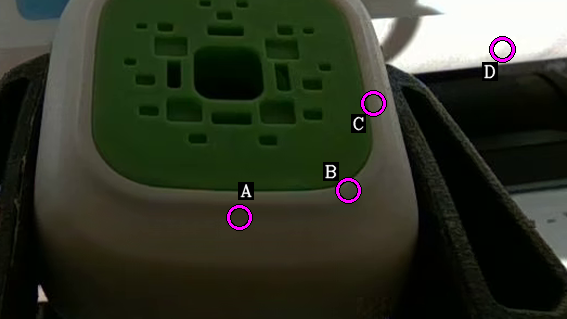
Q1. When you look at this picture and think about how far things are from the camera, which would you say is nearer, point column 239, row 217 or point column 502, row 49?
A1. Point column 239, row 217.

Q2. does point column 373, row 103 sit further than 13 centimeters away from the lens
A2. No.

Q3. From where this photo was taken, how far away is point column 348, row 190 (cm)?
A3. 8.2 centimeters.

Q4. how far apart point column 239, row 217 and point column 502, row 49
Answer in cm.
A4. 17.8 centimeters.

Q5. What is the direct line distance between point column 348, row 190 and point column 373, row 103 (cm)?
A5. 1.3 centimeters.

